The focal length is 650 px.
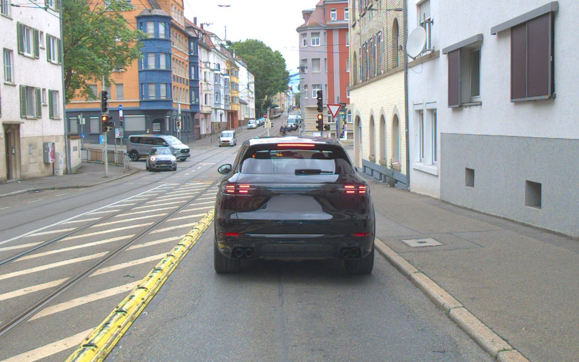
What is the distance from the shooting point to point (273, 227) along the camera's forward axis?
283 inches

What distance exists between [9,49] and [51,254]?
75.8 ft

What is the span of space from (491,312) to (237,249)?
2.83 metres

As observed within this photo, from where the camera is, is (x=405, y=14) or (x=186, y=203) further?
(x=405, y=14)

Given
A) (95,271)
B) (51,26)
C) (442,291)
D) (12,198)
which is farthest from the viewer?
(51,26)

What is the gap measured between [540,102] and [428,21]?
842 cm

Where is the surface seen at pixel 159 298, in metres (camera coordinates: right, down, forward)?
(-1.35, 1.16, 6.73)

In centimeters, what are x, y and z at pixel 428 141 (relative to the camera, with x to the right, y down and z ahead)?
(402, -107, 1860)

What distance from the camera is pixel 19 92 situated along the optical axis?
1214 inches

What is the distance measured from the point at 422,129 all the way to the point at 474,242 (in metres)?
10.6

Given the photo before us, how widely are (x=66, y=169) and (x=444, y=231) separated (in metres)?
30.9

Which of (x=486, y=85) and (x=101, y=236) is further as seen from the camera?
(x=486, y=85)

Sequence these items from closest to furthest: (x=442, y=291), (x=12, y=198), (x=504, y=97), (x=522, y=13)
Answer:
(x=442, y=291)
(x=522, y=13)
(x=504, y=97)
(x=12, y=198)

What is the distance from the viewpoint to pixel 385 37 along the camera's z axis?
2472 cm

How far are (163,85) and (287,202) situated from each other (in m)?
69.4

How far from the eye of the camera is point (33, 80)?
3270 centimetres

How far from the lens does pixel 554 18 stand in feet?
32.1

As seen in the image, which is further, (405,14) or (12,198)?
(12,198)

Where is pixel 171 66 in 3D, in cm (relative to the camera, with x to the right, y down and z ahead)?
(-1390, -1290, 7571)

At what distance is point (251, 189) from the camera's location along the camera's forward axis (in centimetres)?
736

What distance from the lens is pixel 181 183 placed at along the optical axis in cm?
2902

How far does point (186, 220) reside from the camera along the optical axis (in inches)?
558

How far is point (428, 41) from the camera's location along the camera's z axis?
18.4 m
